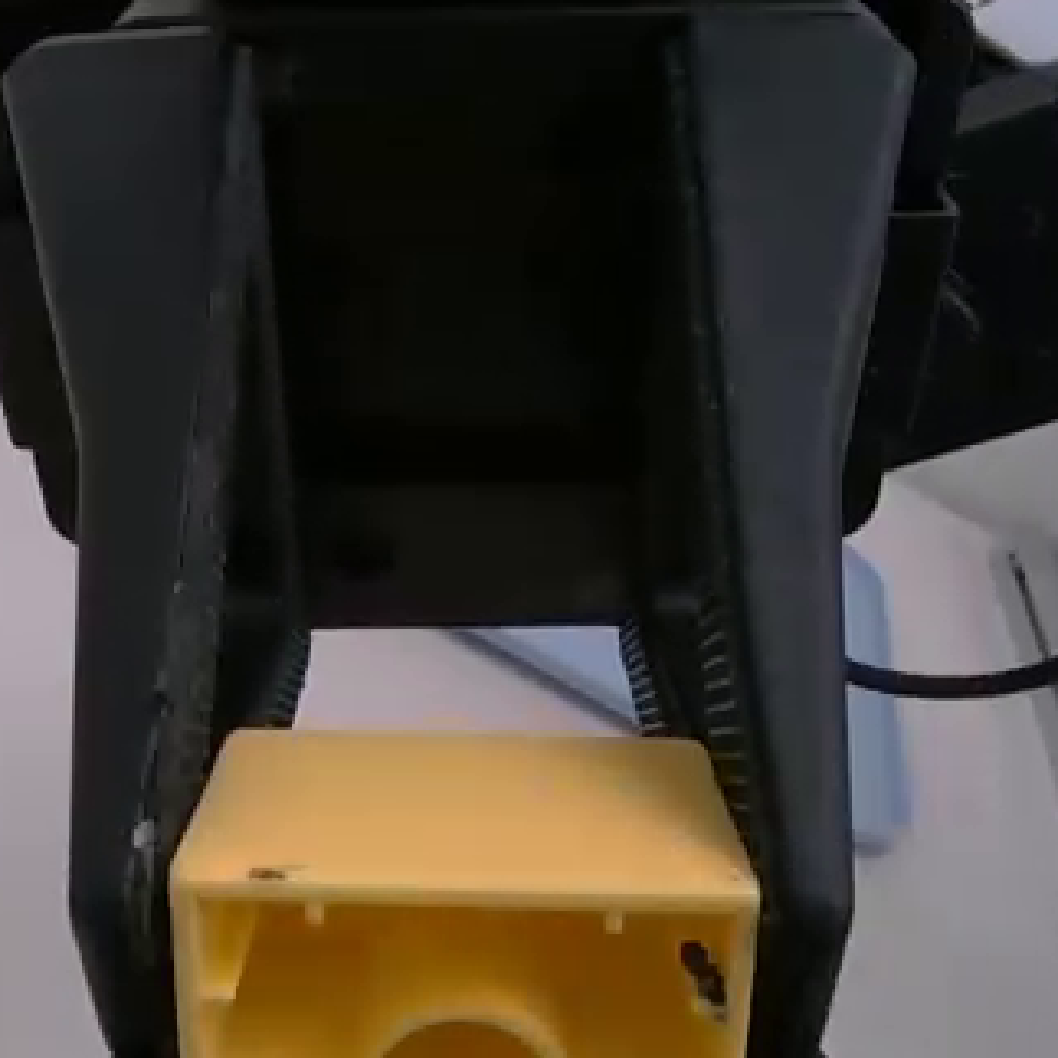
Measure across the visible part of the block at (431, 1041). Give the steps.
Physical size ≈ 3.0 cm
Endpoints: (181, 1041), (741, 1041)
Apparent size = 741 - 181 = 560 px
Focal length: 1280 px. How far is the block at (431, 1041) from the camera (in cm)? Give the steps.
Depth = focal length · physical size / apparent size = 1280 · 3.0 / 560 = 6.9 cm
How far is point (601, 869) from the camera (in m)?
0.07
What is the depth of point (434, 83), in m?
0.11
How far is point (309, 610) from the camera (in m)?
0.14
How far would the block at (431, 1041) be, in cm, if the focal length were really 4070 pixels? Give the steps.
Depth = focal length · physical size / apparent size = 4070 · 3.0 / 560 = 21.8 cm
